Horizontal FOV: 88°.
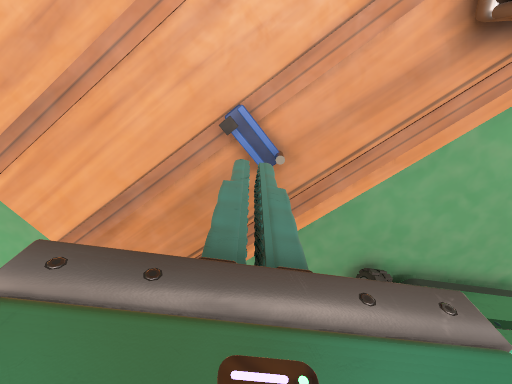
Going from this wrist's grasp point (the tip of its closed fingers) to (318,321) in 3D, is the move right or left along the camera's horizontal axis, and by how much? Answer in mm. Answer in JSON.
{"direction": "right", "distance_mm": 18}

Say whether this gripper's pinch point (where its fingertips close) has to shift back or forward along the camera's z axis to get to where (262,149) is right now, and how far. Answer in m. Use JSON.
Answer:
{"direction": "forward", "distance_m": 0.140}

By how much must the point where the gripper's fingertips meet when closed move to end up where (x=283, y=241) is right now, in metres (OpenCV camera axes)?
(0.015, 0.033, -0.097)

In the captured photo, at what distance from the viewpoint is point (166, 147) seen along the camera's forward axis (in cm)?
35.1

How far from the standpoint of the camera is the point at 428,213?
22.95 inches

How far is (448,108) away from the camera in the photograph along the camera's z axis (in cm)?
33.0

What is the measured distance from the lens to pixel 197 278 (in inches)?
2.79

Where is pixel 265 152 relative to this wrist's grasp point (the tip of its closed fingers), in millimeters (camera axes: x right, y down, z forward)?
(16, -39, 141)

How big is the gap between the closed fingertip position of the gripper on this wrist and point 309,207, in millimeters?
201

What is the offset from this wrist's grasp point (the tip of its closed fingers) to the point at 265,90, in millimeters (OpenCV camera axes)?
(14, -109, 112)

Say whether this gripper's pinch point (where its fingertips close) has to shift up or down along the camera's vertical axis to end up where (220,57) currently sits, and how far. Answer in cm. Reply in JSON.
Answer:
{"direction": "up", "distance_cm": 14.2}

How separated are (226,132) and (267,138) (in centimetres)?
5.2

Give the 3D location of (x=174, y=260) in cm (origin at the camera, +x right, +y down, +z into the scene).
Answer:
(-2.3, 1.9, 7.6)

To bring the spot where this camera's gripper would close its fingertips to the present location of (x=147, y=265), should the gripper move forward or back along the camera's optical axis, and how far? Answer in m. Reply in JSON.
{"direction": "back", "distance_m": 0.136}

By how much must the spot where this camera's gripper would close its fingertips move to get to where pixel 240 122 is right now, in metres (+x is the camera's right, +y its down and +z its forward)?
(-0.016, -0.074, 0.125)

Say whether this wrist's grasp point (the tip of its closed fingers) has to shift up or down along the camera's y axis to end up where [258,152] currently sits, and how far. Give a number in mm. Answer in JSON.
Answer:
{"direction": "up", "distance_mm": 39}

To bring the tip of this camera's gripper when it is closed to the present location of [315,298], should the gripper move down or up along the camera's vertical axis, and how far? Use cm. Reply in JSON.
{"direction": "down", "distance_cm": 4.1}

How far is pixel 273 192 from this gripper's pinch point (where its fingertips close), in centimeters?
5.7

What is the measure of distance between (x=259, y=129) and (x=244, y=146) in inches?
1.10

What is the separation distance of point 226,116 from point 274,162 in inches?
3.36
